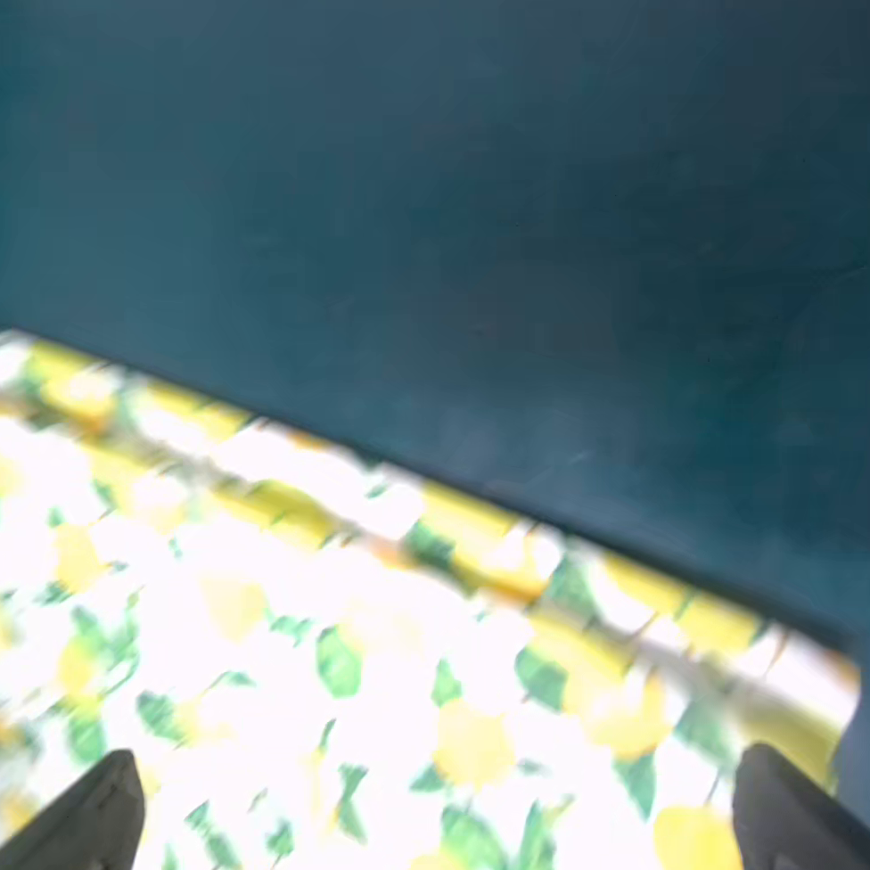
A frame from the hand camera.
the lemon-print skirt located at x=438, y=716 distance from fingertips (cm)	6.8
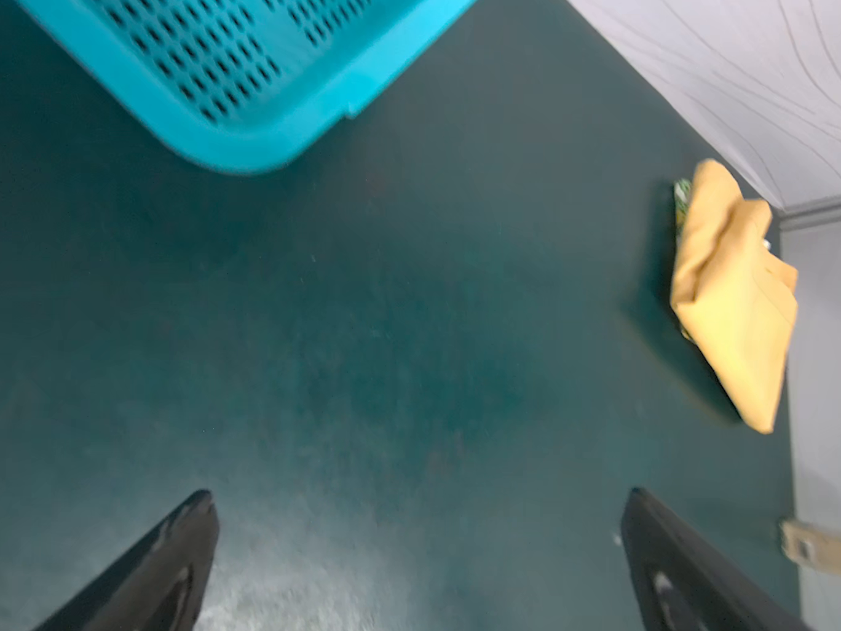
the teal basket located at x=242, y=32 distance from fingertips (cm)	27.1
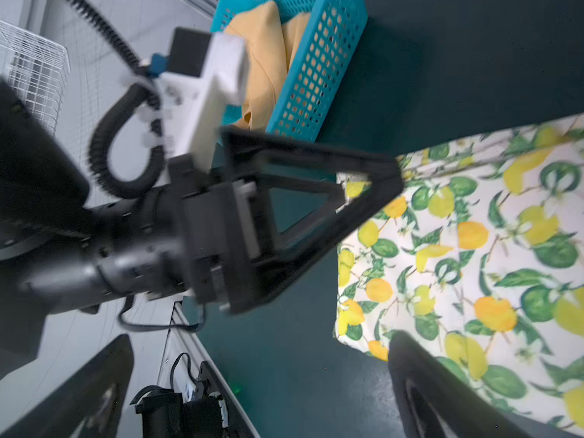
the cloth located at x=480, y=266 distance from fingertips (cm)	20.5
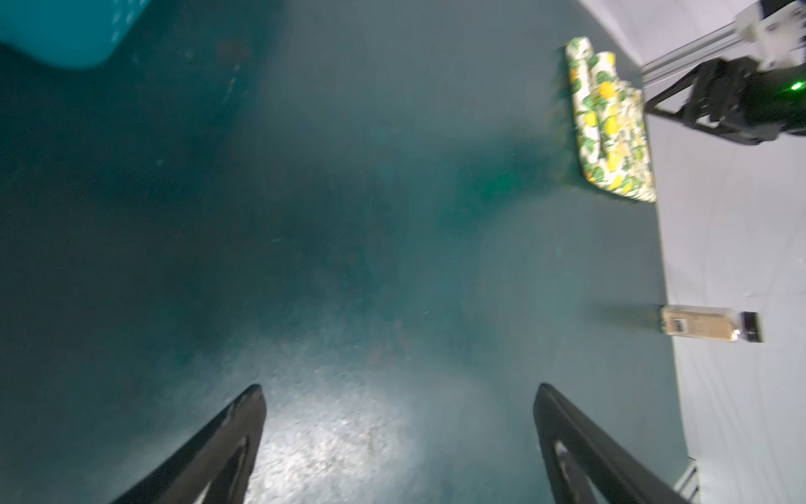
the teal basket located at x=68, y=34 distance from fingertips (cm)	17.5
